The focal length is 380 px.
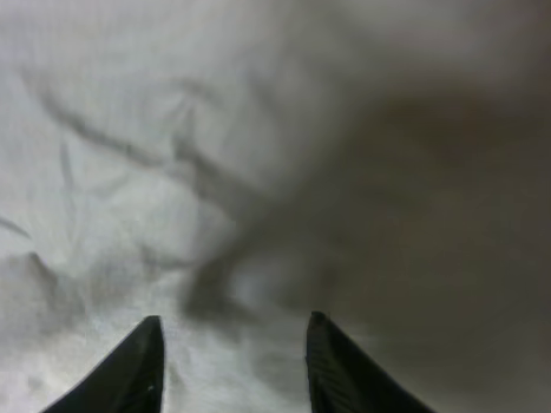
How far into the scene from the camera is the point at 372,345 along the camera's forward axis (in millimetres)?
130

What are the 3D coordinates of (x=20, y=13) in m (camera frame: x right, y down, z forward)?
(-0.114, -0.087, 0.158)

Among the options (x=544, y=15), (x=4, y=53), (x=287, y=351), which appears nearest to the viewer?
(x=544, y=15)

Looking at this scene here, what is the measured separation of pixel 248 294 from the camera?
0.458ft

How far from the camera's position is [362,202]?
0.128 metres

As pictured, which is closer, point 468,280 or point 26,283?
point 468,280

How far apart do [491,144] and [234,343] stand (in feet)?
0.351

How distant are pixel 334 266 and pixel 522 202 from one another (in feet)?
0.186

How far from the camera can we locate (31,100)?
6.27 inches

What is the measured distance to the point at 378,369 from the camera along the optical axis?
0.068m

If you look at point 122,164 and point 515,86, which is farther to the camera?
point 122,164

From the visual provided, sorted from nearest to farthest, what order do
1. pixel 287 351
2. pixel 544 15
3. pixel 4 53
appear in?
1. pixel 544 15
2. pixel 287 351
3. pixel 4 53

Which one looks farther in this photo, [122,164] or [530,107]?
[122,164]

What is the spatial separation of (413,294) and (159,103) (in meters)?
0.112

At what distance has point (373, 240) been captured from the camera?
0.419ft

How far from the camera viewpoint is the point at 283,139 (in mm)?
133

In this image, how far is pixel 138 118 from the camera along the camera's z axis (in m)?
0.146

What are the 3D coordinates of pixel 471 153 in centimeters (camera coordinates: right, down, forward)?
(5.7, -1.6, 12.0)

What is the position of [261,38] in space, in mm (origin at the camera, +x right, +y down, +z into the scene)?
(-5, -58, 132)

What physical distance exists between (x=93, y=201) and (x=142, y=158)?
30 millimetres

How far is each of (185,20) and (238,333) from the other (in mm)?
118

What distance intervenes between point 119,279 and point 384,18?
5.35 inches

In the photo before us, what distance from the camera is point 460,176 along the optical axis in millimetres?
121
